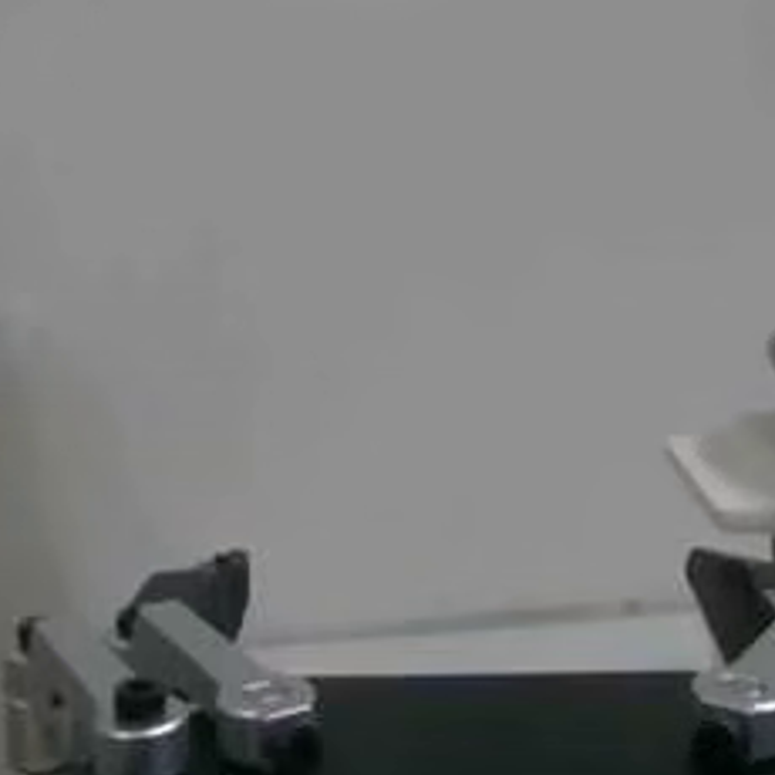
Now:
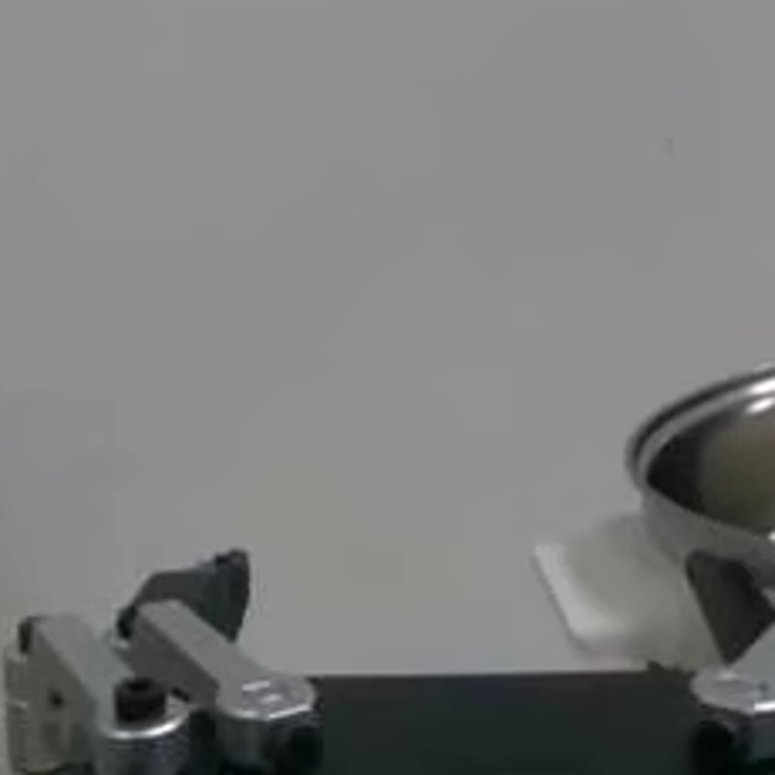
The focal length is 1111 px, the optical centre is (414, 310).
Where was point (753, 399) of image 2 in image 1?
out of view
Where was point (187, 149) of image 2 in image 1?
[316, 47]
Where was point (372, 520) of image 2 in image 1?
[475, 434]
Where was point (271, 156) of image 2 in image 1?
[400, 59]
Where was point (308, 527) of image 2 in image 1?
[410, 435]
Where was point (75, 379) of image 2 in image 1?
[191, 271]
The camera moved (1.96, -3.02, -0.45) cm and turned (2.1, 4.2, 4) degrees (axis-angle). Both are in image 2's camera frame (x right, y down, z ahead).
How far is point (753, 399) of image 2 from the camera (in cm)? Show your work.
In image 1: out of view, so can't triangulate
Depth ≈ 46.4 cm
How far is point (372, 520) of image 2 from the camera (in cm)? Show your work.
In image 1: (475, 434)
Lens distortion: small
With the camera's turn undone = (475, 434) rotated by (-2.1, -4.2, -4) degrees = (404, 473)
Parallax in y = 473 - 520 = -47 px
Pixels from centre = 473 - 310 = 163 px
Depth = (focal length · move down - pixels from centre · move ahead) / parallax = (1111 · (-3.02) - 163 · (-0.45)) / (-47) = (-3355.22 - (-73.35)) / (-47) = -3281.87 / (-47) = 69.8 cm
